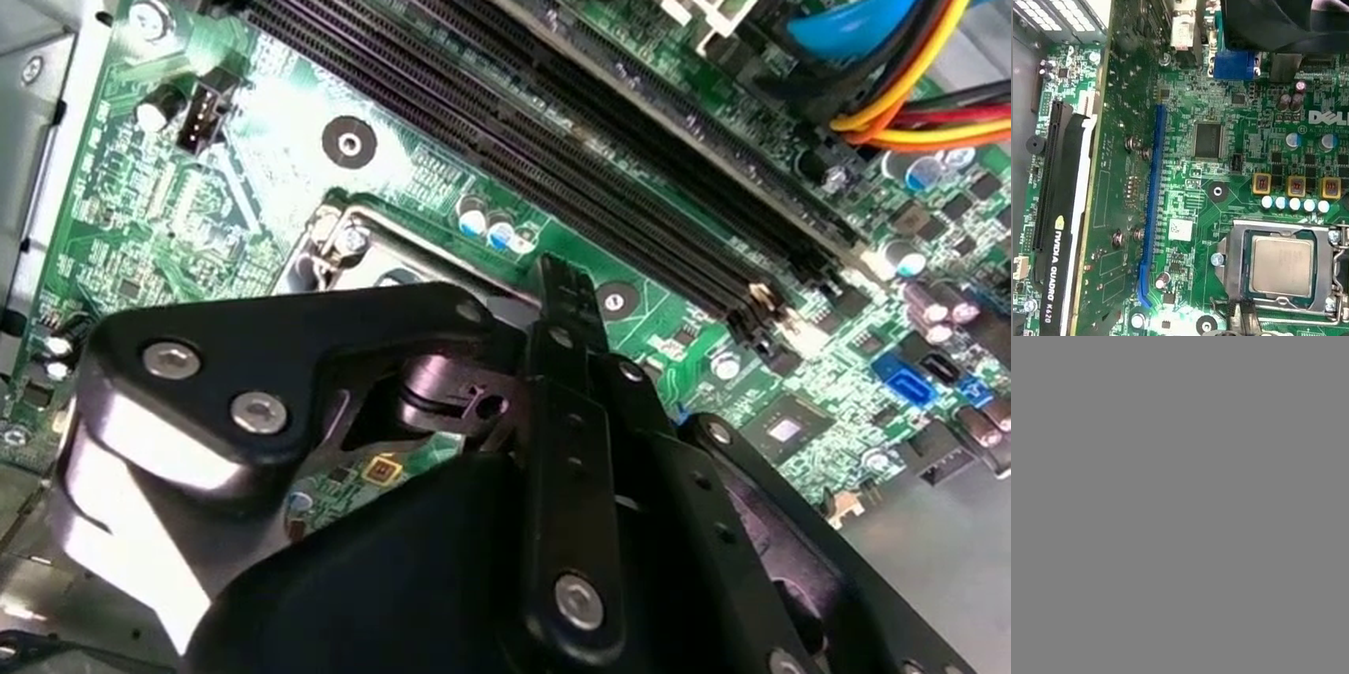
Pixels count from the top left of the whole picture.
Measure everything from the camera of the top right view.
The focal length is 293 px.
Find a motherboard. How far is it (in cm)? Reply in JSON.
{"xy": [1212, 185], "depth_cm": 16.7}
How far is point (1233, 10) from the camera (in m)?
0.10
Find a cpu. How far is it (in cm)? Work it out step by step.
Pixel: (1281, 266)
Endpoints: (1251, 263), (1312, 268)
Size in the image = √((1312 − 1251)² + (268 − 263)²) = 61 px
Actual size ≈ 3.2 cm
Distance = focal length × actual size ÷ size in the image = 293 × 3.2 ÷ 61 = 15.4 cm
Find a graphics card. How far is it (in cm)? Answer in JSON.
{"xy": [1060, 243], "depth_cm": 9.9}
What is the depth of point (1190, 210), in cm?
16.7
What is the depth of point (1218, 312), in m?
0.16
